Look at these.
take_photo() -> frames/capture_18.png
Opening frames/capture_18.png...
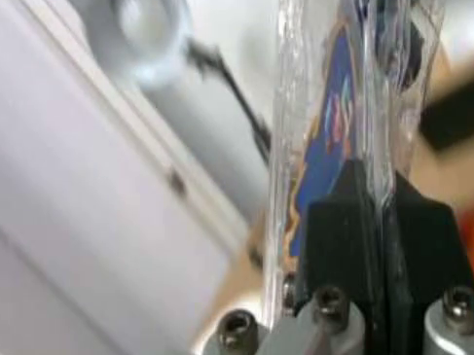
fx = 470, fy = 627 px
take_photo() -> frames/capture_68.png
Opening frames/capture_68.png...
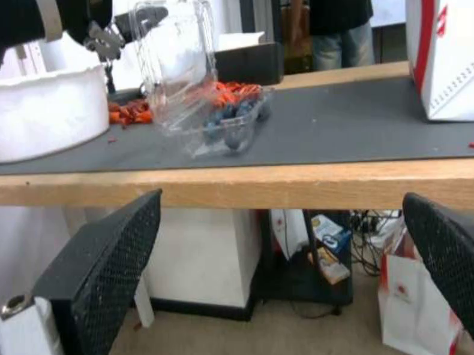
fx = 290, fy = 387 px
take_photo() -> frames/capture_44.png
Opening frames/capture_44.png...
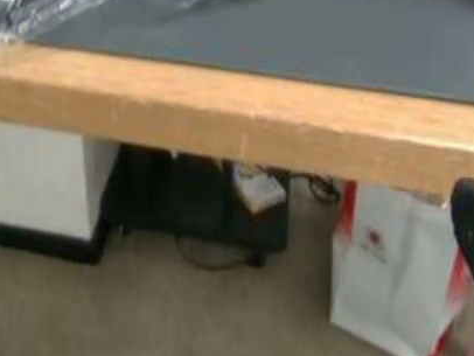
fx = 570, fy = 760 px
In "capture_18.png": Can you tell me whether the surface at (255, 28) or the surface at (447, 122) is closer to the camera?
surface at (447, 122)
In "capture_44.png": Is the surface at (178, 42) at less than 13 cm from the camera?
Nope
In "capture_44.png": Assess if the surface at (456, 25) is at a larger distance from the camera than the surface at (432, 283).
Nope
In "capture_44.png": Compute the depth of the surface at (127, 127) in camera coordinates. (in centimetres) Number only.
28.3
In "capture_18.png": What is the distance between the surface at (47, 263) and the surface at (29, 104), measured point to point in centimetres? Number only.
29.0
